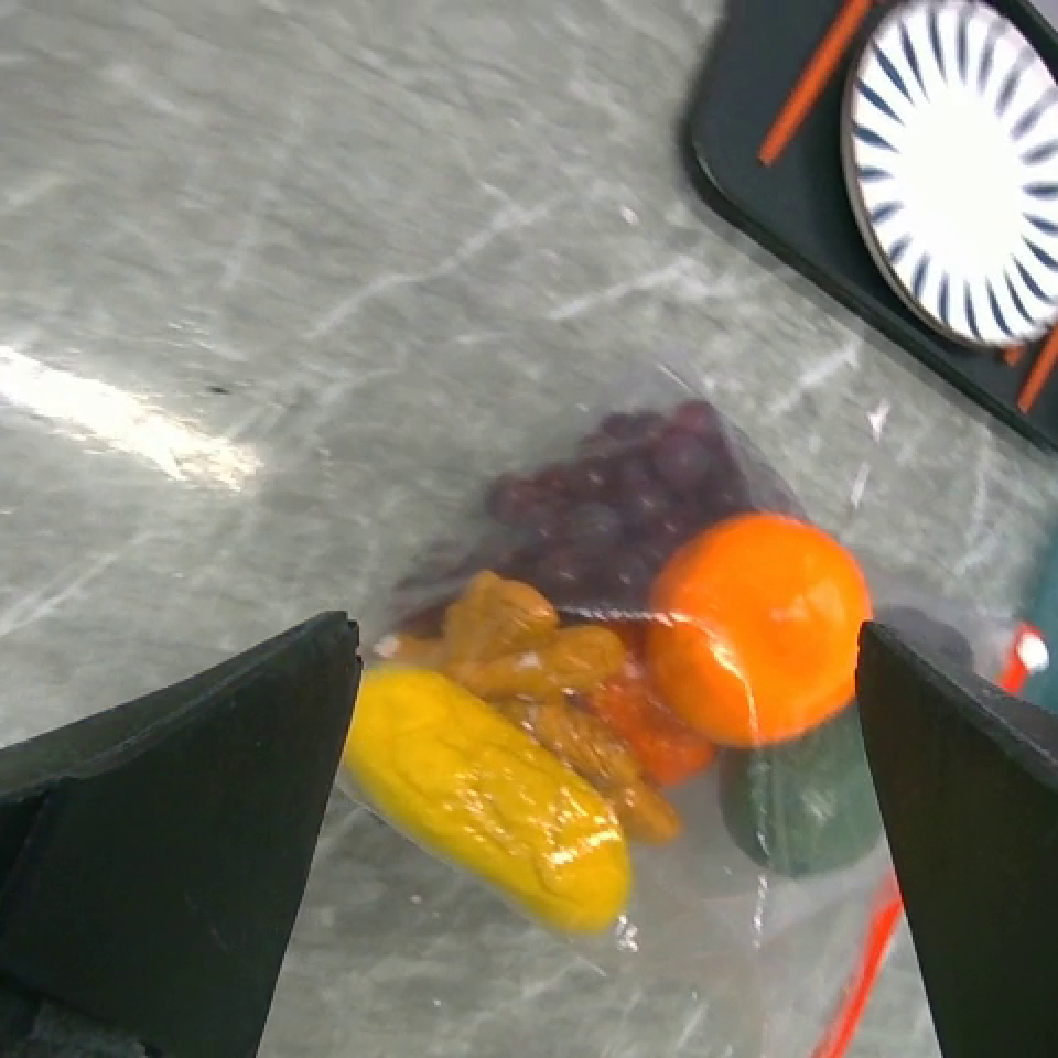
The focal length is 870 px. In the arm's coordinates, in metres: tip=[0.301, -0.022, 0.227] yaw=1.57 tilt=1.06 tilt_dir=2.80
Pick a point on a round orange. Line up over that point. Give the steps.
Round orange: at (763, 600)
Spot straight below the gripper: (343, 616)
Gap right in the picture ≈ 0.111 m
Gap up in the picture ≈ 0.008 m
Picture right, in the arm's axes = (cos(yaw), sin(yaw)) = (cos(1.57), sin(1.57)) = (0.001, 1.000)
Picture up, in the arm's axes = (-sin(yaw), cos(yaw)) = (-1.000, 0.001)
Move = gap right × picture right + gap up × picture up = 0.111 × (0.001, 1.000) + 0.008 × (-1.000, 0.001) = (-0.008, 0.111) m
Target = tip + move = (0.301, -0.022) + (-0.008, 0.111) = (0.293, 0.089) m
Length of the move = √((-0.008)² + 0.111²) = 0.111 m
Already lined up (within 0.02 m)? 0.111 ≥ 0.02, so no
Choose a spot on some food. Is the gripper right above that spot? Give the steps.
Food: at (446, 765)
Spot straight below the gripper: (343, 616)
Gap right in the picture ≈ 0.020 m
Gap up in the picture ≈ -0.047 m
Picture right, in the arm's axes = (cos(yaw), sin(yaw)) = (cos(1.57), sin(1.57)) = (0.001, 1.000)
Picture up, in the arm's axes = (-sin(yaw), cos(yaw)) = (-1.000, 0.001)
Move = gap right × picture right + gap up × picture up = 0.020 × (0.001, 1.000) + (-0.047) × (-1.000, 0.001) = (0.047, 0.020) m
Target = tip + move = (0.301, -0.022) + (0.047, 0.020) = (0.348, -0.002) m
Length of the move = √(0.047² + 0.020²) = 0.051 m
Lined up (within 0.02 m)? 0.051 ≥ 0.02, so no
